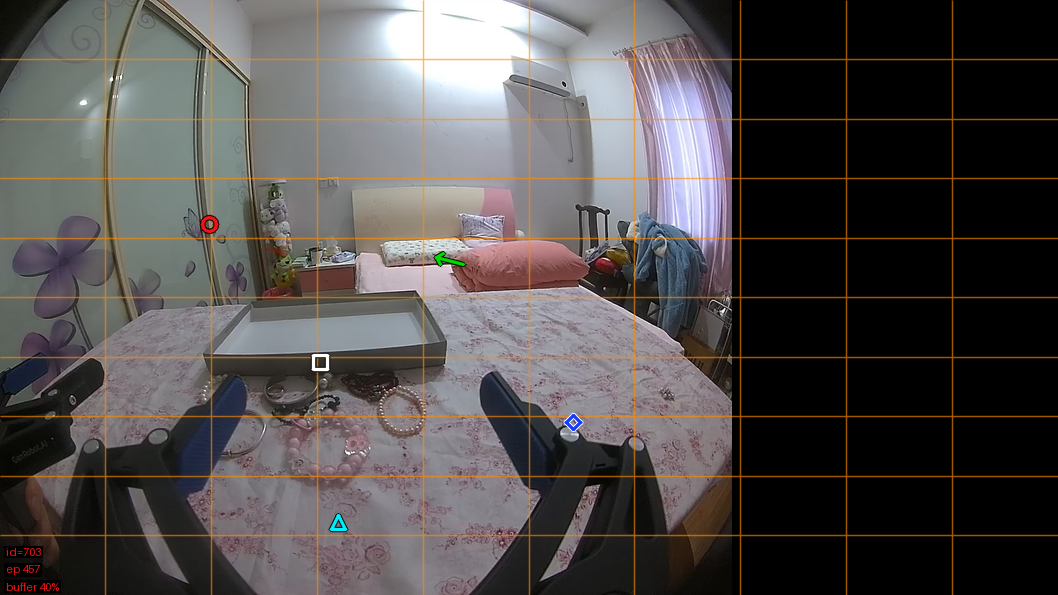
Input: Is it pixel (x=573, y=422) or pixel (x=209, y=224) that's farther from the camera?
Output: pixel (x=209, y=224)
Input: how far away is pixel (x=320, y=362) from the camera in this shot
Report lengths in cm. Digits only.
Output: 33.7
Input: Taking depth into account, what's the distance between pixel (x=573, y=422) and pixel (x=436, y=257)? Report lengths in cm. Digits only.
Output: 183.4
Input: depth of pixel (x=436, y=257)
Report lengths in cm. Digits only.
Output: 196.9
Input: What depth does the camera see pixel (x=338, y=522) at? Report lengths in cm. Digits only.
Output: 15.6
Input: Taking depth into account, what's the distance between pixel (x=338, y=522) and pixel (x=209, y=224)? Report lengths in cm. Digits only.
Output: 177.7
